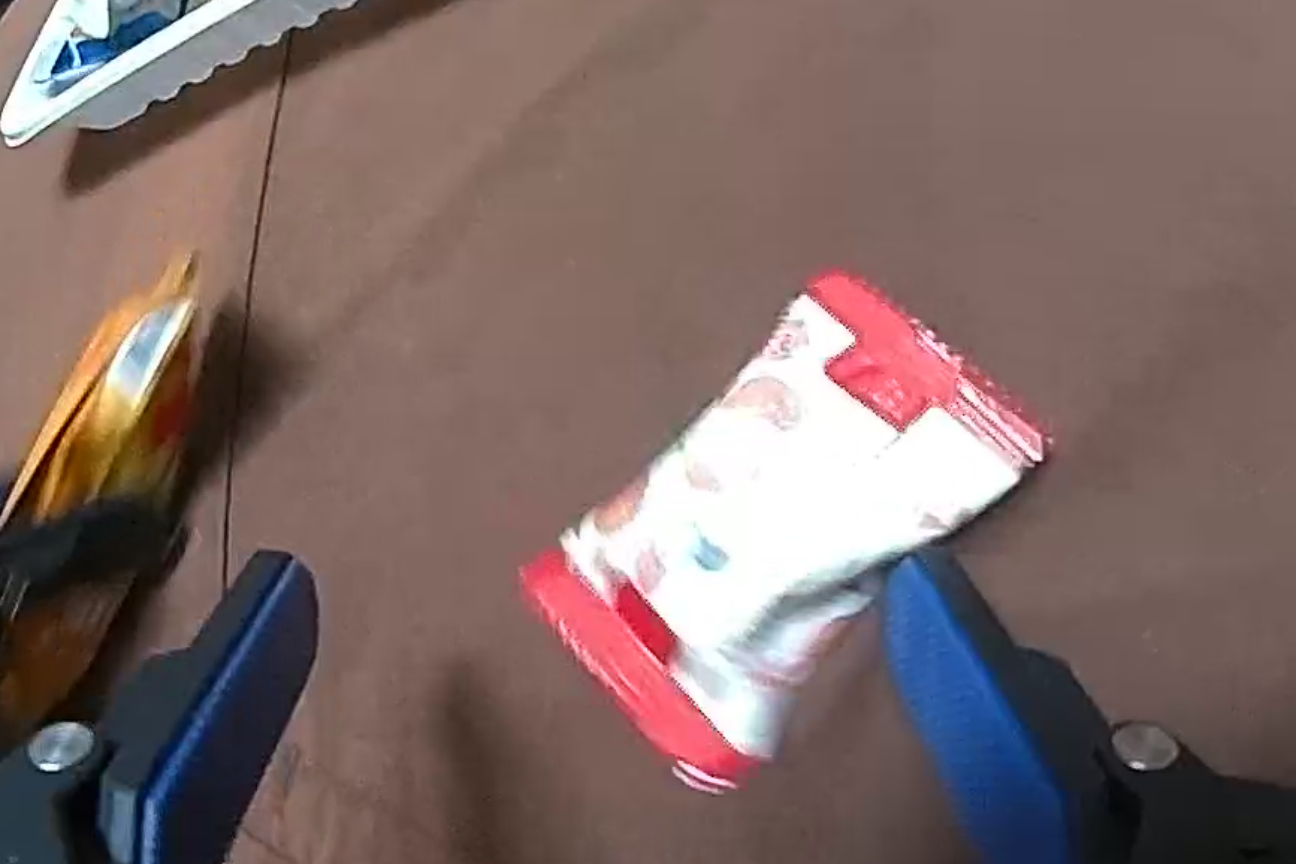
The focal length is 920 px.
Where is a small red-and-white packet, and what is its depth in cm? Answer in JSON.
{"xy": [854, 441], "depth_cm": 13.6}
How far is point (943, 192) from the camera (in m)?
0.160
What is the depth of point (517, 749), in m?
0.143
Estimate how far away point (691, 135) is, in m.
0.191
